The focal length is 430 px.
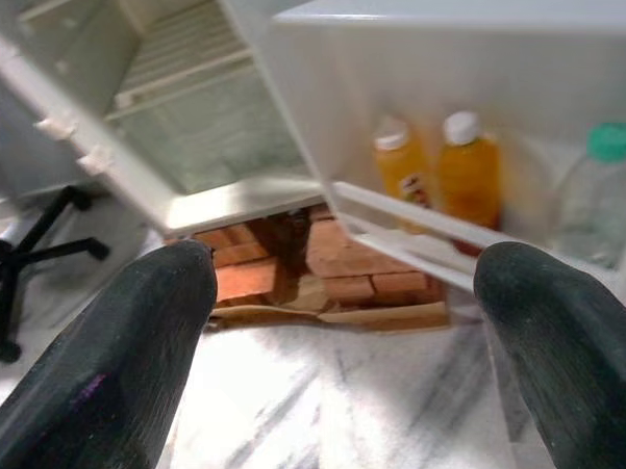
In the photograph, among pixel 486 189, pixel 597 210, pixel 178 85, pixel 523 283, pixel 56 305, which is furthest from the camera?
pixel 56 305

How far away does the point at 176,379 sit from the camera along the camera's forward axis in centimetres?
8.3

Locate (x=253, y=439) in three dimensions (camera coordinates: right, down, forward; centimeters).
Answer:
(-11.7, 40.5, 82.2)

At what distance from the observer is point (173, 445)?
2.860 feet

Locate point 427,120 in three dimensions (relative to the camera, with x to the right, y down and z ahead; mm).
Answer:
(123, -123, 452)

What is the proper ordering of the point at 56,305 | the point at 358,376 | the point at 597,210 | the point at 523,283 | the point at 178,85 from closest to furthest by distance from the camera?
the point at 523,283 < the point at 597,210 < the point at 178,85 < the point at 358,376 < the point at 56,305

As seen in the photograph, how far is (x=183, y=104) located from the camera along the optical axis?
2.405 feet

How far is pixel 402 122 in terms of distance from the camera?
0.48m

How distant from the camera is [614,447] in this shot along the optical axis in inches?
2.32

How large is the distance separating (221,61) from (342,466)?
28.27 inches

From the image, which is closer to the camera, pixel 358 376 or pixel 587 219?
pixel 587 219

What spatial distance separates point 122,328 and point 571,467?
77mm

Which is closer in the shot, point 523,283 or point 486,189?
point 523,283

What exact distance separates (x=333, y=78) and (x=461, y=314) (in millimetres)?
554

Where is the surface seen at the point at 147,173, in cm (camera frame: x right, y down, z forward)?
(-32.8, -12.1, 84.0)

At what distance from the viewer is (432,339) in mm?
812

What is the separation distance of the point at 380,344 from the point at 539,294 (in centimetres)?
80.3

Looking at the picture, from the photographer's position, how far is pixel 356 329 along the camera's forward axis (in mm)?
879

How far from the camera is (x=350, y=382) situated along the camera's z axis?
821 millimetres

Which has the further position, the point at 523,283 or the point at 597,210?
the point at 597,210

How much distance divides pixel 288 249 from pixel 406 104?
24.29 inches

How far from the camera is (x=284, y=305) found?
0.94 m

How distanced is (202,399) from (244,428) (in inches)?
4.99
